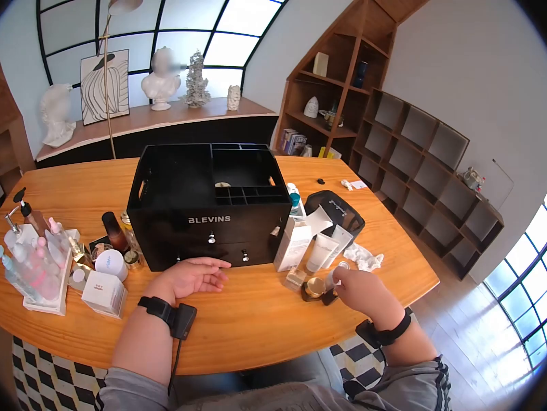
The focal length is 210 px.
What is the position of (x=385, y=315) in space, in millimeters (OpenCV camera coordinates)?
(195, 191, 290)

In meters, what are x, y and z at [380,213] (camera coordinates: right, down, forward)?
(0.432, 0.036, 0.770)

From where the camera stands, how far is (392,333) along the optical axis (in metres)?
0.283

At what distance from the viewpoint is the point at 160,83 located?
1721mm

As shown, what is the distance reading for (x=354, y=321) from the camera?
0.409m

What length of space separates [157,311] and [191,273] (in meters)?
0.107

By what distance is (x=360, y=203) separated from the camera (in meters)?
0.789

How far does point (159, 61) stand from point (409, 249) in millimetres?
2487

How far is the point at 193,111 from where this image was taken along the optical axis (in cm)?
197.7

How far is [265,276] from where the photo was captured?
1.546ft

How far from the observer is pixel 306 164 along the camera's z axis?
0.932 meters

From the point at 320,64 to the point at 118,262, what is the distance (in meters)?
2.180

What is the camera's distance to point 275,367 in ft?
1.338

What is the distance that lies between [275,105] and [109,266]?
7.629 feet

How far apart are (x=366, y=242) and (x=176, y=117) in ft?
6.691

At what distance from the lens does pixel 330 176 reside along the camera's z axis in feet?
2.883

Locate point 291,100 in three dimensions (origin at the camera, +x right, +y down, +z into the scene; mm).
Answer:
(216, -1179, 2157)

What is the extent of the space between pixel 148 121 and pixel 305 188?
2.035 m
